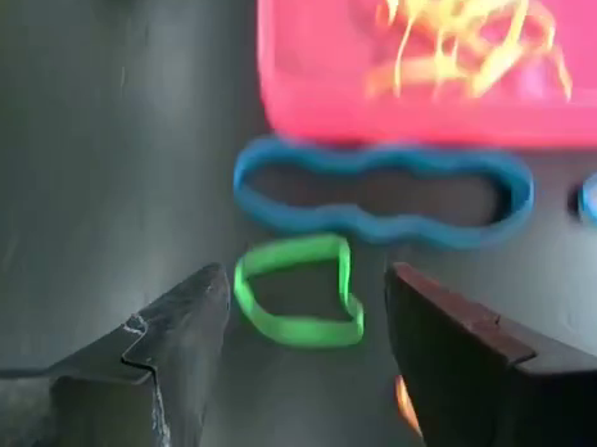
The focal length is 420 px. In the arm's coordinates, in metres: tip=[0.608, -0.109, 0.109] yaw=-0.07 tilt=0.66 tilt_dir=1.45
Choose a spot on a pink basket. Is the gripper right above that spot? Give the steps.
Pink basket: at (316, 17)
Spot straight below the gripper: (285, 311)
Gap right in the image ~ 0.018 m
Gap up in the image ~ 0.169 m
Image right, in the arm's axes = (cos(yaw), sin(yaw)) = (cos(-0.07), sin(-0.07)) = (0.998, -0.070)
Image up, in the arm's axes = (-sin(yaw), cos(yaw)) = (0.070, 0.998)
Move = gap right * image right + gap up * image up = 0.018 * (0.998, -0.070) + 0.169 * (0.070, 0.998) = (0.030, 0.167) m
Goal = tip + move = (0.608, -0.109) + (0.030, 0.167) = (0.638, 0.058) m
Distance to move = sqrt(0.030**2 + 0.167**2) = 0.170 m
Lined up (within 0.02 m)? 0.170 >= 0.02, so no
